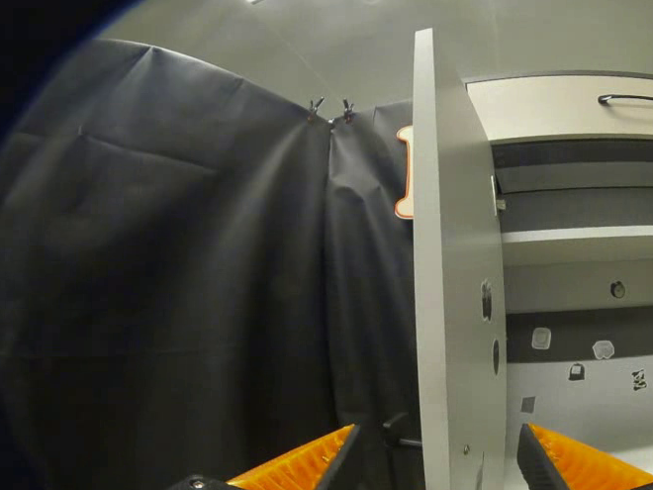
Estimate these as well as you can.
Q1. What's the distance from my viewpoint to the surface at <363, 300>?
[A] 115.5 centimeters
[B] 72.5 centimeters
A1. [B] 72.5 centimeters

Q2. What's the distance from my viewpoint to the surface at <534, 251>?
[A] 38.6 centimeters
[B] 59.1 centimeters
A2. [A] 38.6 centimeters

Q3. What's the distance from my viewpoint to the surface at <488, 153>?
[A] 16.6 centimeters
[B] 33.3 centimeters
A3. [B] 33.3 centimeters

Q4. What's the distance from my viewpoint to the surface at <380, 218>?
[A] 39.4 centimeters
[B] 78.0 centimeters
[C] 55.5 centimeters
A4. [B] 78.0 centimeters

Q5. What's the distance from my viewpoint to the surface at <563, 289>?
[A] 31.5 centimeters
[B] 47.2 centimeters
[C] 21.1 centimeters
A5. [B] 47.2 centimeters

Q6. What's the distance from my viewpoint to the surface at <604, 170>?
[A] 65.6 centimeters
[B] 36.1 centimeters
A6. [B] 36.1 centimeters

